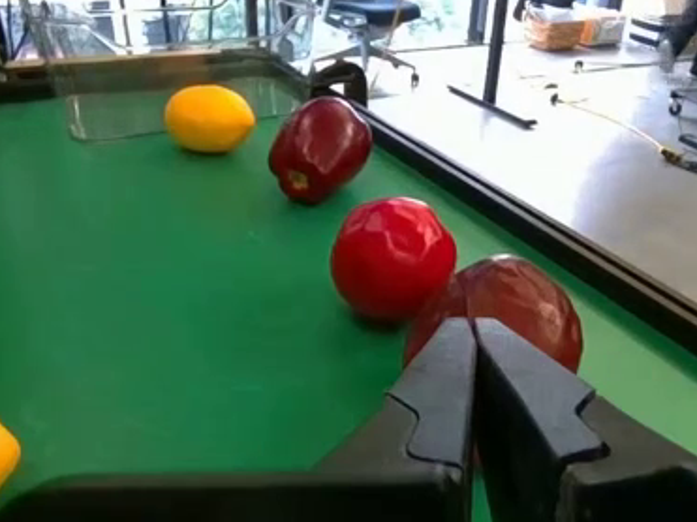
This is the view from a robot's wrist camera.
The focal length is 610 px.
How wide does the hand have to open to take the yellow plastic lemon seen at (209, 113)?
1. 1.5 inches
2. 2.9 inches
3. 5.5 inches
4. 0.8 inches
2. 2.9 inches
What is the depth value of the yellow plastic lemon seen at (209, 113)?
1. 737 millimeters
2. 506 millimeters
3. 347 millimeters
2. 506 millimeters
